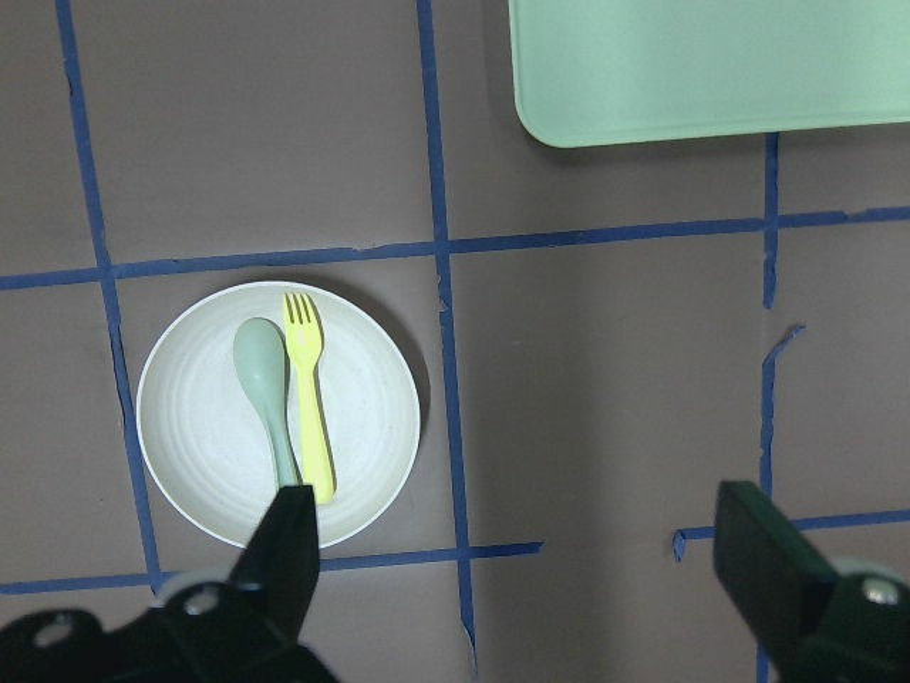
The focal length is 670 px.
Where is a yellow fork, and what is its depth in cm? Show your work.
Pixel: (302, 319)
Opposite edges: (300, 294), (318, 502)
Span in the image = √((318 − 300)² + (502 − 294)²) = 209 px
True span ≈ 15.8 cm
Depth = focal length × true span ÷ span in the image = 670 × 15.8 ÷ 209 = 50.7 cm
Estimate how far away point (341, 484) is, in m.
0.505
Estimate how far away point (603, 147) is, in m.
0.472
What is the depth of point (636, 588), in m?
0.533
